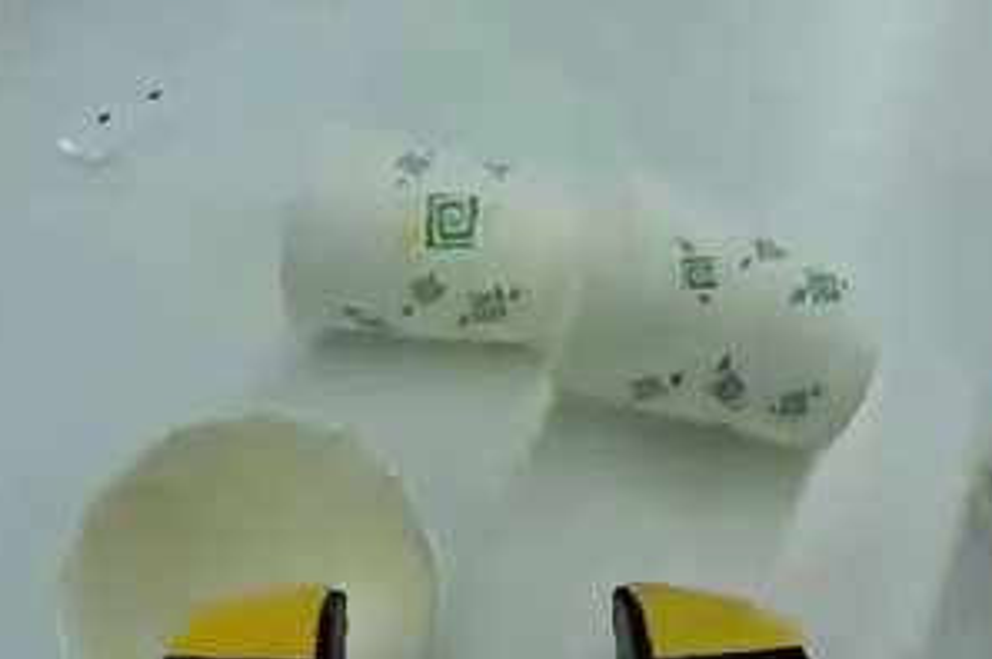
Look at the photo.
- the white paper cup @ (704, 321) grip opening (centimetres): 5
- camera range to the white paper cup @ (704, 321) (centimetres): 17
